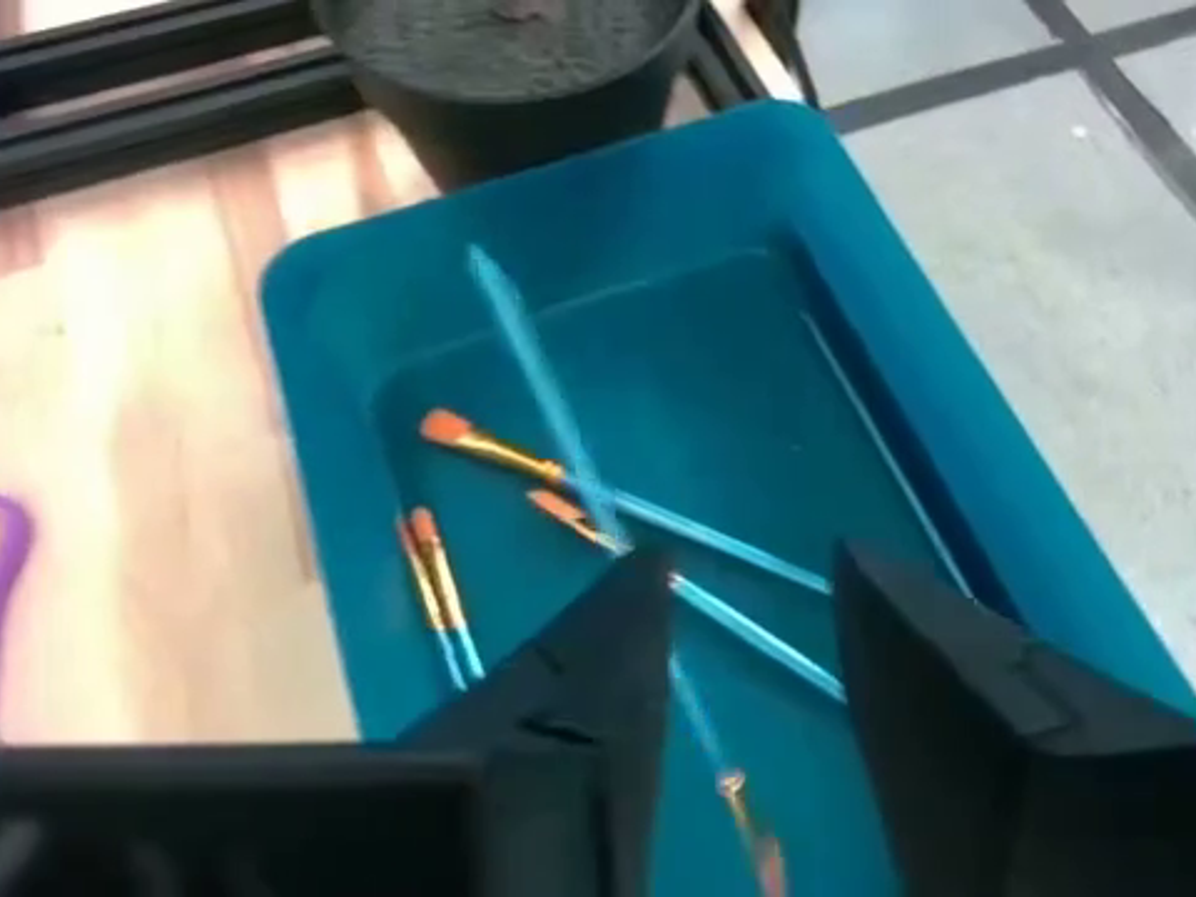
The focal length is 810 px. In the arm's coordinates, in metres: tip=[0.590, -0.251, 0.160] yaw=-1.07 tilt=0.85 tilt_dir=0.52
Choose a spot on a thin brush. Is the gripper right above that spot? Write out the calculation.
Thin brush: at (776, 649)
Where the gripper would land: (741, 740)
Offset right in the image ≈ 0.012 m
Offset up in the image ≈ 0.026 m
Image right, in the arm's axes = (cos(yaw), sin(yaw)) = (cos(-1.07), sin(-1.07)) = (0.480, -0.877)
Image up, in the arm's axes = (-sin(yaw), cos(yaw)) = (0.877, 0.480)
Move = offset right · image right + offset up · image up = 0.012 · (0.480, -0.877) + 0.026 · (0.877, 0.480) = (0.029, 0.002) m
Target = tip + move = (0.590, -0.251) + (0.029, 0.002) = (0.619, -0.249) m
Length of the move = √(0.029² + 0.002²) = 0.029 m
Lined up (within 0.02 m)? 0.029 ≥ 0.02, so no
